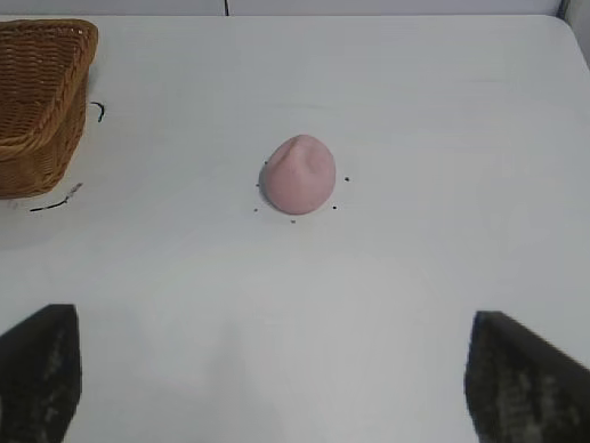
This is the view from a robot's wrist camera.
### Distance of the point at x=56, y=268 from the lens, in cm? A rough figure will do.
45 centimeters

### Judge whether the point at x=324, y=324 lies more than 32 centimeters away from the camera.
yes

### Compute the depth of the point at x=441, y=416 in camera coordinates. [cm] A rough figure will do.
37 centimeters

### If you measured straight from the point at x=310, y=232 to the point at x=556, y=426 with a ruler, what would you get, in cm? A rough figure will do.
37 centimeters

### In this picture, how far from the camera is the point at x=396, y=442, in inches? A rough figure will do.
14 inches

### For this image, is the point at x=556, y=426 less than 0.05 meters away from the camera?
no

